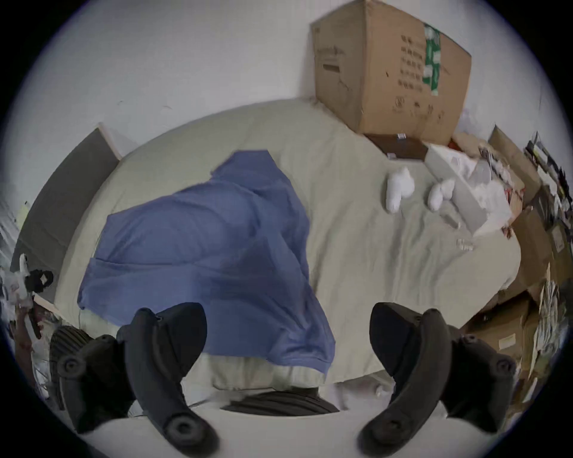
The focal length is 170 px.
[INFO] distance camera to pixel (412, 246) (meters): 0.250
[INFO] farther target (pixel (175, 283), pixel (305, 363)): pixel (175, 283)
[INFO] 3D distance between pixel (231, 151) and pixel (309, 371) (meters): 0.557
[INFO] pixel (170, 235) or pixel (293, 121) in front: pixel (170, 235)
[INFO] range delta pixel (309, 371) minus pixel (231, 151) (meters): -0.296
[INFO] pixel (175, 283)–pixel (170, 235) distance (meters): 0.103
